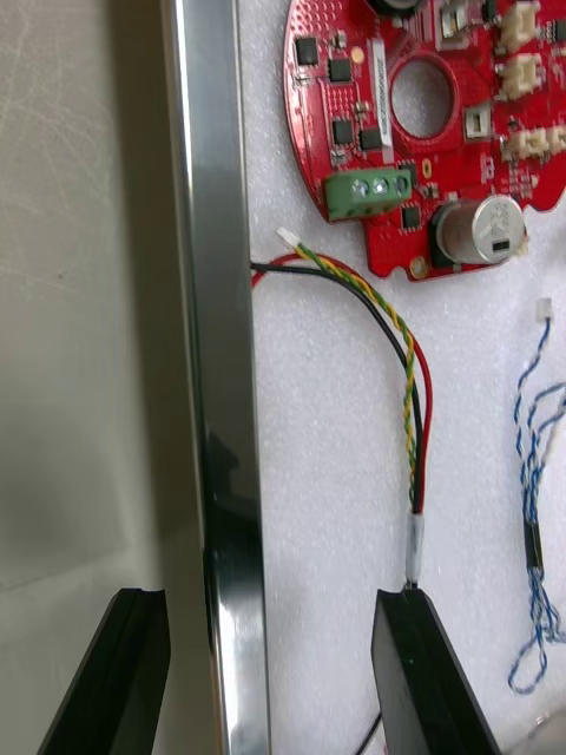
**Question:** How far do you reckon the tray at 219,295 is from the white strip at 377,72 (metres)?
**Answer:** Looks like 0.07m.

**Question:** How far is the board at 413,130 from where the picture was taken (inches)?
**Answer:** Somewhere near 5in.

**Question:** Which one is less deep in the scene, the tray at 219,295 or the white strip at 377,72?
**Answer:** It's the tray.

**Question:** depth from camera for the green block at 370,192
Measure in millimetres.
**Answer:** Approximately 107mm.

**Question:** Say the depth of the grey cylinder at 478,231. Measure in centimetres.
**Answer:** It's about 11cm away.

